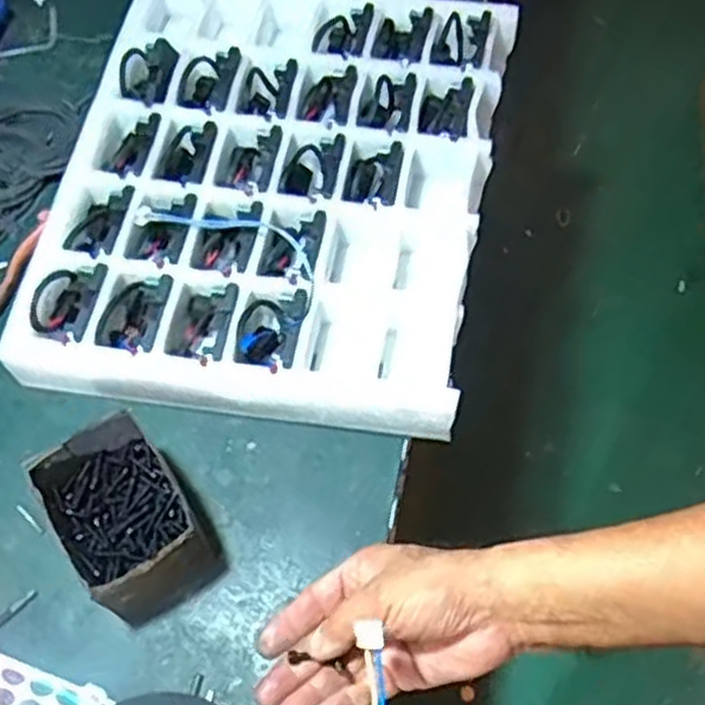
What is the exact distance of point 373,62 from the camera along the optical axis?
36.43 inches

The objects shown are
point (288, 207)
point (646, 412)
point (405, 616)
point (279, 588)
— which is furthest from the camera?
point (646, 412)

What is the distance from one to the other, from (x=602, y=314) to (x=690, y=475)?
37.6 centimetres

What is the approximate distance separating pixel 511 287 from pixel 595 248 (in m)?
0.229

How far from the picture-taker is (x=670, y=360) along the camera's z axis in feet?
5.483

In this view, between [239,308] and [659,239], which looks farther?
[659,239]

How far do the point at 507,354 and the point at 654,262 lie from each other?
0.419 m

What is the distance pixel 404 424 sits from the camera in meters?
0.761

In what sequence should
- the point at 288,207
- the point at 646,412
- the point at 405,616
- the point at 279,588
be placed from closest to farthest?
the point at 405,616 → the point at 279,588 → the point at 288,207 → the point at 646,412

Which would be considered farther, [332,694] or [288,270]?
[288,270]

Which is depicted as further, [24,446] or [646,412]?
[646,412]

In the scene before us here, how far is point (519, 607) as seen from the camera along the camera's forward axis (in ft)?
1.463

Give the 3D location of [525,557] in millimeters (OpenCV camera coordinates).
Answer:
(97, 115, 450)

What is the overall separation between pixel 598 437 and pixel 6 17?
3.930ft

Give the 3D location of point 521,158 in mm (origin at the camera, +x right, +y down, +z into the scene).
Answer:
(382, -436, 1853)

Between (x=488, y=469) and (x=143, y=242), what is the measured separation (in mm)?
839

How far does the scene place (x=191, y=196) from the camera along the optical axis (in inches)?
33.25

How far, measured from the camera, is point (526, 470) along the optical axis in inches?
58.73

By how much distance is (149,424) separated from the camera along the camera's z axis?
31.40 inches

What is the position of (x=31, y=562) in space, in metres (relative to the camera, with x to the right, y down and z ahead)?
(-0.292, 0.192, 0.745)

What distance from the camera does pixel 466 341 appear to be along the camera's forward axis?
1.639 metres

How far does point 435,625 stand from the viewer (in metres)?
0.449

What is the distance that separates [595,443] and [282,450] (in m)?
0.947
